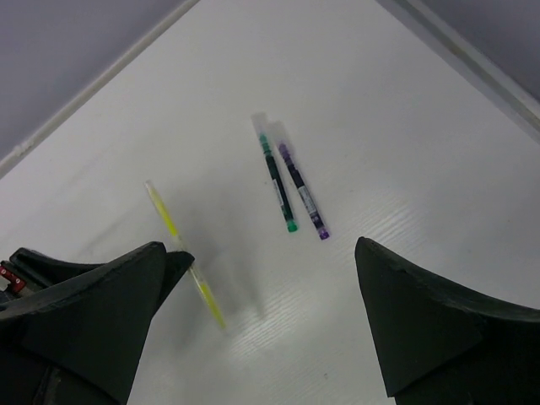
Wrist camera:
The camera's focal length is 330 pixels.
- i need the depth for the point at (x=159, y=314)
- I'd say 36.8 centimeters.
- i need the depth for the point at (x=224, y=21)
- I'd say 42.6 centimeters.
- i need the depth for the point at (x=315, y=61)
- I'd say 37.8 centimeters.
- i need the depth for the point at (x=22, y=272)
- I'd say 21.0 centimeters.
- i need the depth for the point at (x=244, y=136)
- I'd say 38.3 centimeters.
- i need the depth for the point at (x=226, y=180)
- I'd say 37.8 centimeters.
